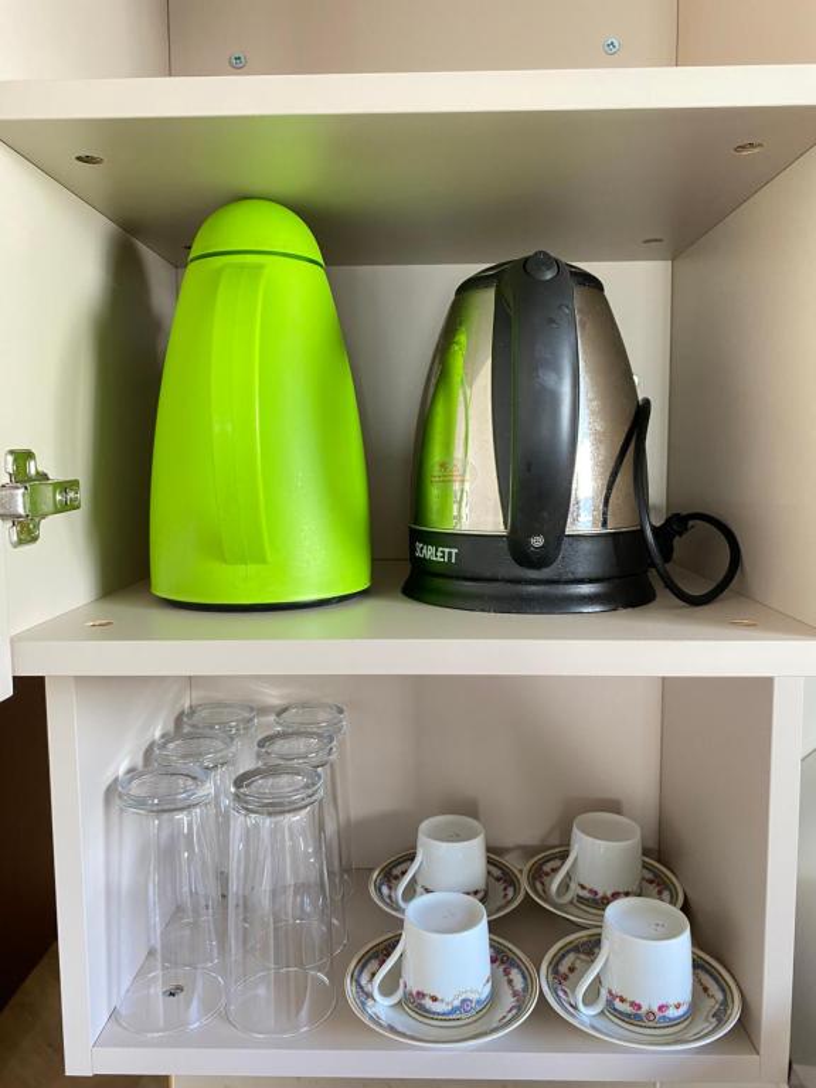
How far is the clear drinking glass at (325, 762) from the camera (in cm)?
68.1
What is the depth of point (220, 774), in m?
0.656
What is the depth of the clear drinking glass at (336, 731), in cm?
75.5
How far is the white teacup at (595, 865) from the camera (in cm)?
70.1
